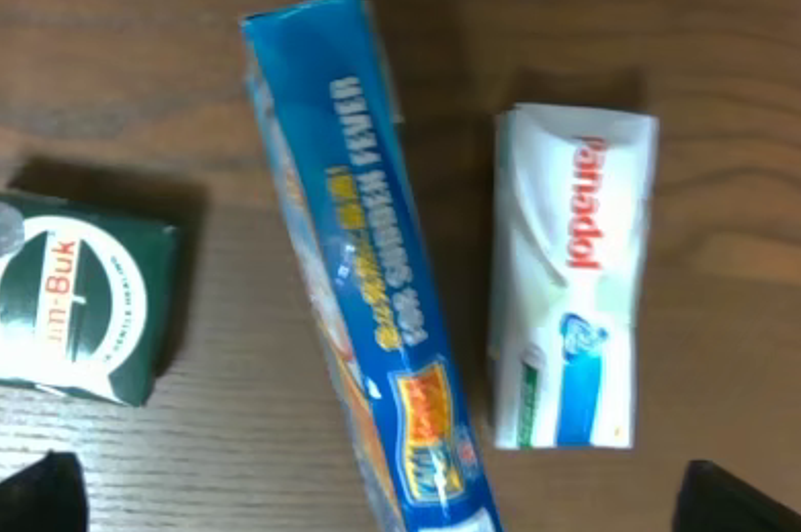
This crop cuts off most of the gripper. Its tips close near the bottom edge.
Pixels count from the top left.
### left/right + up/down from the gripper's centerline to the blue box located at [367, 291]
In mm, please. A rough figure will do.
left: 3 millimetres; up: 7 millimetres

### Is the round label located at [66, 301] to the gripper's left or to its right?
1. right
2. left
2. left

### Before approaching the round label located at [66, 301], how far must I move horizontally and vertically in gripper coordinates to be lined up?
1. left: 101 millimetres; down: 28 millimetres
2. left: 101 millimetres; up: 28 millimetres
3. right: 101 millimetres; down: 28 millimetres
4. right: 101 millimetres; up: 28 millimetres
1. left: 101 millimetres; down: 28 millimetres

